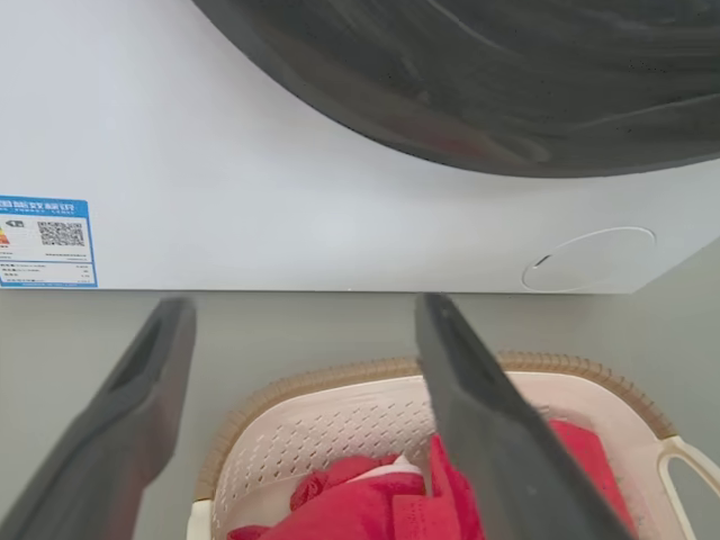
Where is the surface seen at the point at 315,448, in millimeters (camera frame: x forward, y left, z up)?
(357, 29, -114)

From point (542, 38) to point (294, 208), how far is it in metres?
0.182

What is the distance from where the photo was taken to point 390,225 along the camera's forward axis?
0.396 meters

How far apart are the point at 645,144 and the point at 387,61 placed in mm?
146

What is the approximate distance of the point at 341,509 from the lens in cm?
33.5

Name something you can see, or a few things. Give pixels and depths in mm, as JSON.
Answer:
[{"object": "basket", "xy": [315, 415], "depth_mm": 337}]

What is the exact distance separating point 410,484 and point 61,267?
28.0 cm

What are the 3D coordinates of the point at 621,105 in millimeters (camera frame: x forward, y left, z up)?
(267, -125, 79)

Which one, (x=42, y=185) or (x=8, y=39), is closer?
(x=8, y=39)

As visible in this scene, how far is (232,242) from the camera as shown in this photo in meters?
0.381

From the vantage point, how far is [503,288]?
1.726 ft

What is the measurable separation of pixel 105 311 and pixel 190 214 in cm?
13.3

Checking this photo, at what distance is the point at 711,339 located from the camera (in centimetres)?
59.6

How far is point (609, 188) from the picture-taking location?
40.3 cm

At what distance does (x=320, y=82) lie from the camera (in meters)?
0.229

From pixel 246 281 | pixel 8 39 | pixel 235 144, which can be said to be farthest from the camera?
pixel 246 281

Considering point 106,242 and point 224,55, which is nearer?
point 224,55

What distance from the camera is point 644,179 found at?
1.312ft
